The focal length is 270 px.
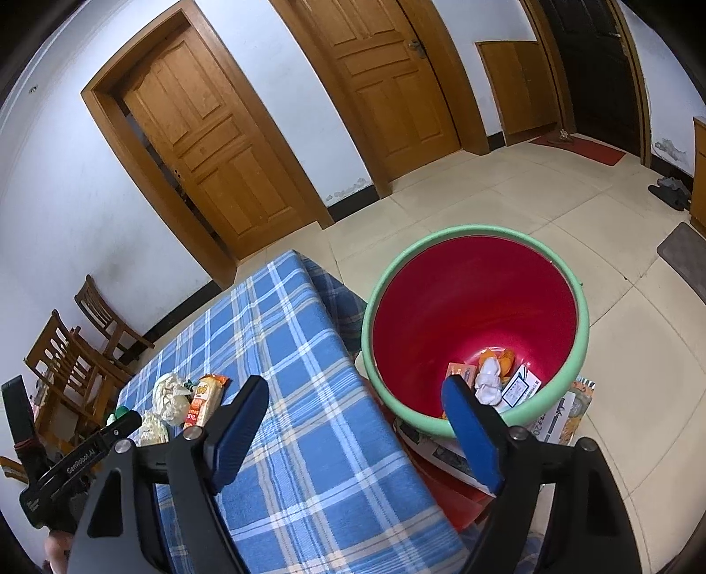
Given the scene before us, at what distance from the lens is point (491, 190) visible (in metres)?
1.307

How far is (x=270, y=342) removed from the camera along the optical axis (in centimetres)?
31.4

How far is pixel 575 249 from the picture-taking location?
805 mm

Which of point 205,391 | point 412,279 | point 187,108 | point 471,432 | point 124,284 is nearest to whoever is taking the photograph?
point 471,432

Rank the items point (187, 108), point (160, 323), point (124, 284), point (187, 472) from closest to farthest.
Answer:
point (187, 472)
point (187, 108)
point (124, 284)
point (160, 323)

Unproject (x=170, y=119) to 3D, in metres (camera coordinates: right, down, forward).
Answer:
(-1.307, -1.336, 1.246)

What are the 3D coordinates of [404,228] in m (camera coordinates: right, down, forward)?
(0.271, -0.418, 1.394)

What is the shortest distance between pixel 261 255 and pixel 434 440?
75.49 inches

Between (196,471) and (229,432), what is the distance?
0.020m

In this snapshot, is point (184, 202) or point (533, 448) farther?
point (184, 202)

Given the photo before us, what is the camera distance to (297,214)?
6.261 feet

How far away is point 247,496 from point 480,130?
2.223 meters

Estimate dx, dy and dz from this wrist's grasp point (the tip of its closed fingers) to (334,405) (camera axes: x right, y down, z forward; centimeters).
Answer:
(-1.8, 4.6, 8.7)

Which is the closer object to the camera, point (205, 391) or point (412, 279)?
point (205, 391)

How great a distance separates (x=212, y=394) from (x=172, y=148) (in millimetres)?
2060

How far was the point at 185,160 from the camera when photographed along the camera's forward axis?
1490 millimetres

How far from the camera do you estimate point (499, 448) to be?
0.208ft

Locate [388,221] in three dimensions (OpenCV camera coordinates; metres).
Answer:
(0.197, -0.494, 1.513)

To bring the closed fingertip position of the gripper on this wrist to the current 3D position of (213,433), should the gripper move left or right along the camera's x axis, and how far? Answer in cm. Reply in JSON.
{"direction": "left", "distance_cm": 4.6}

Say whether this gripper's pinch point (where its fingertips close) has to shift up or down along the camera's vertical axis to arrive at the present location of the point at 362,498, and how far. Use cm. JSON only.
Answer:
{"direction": "down", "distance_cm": 9.4}

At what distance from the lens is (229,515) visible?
0.573ft

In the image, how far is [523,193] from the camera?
1.168 m

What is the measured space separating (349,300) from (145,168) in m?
1.798

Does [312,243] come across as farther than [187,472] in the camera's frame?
Yes

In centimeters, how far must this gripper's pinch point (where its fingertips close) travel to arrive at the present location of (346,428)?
8.9

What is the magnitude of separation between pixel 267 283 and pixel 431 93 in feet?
6.745

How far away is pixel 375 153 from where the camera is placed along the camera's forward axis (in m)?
1.606
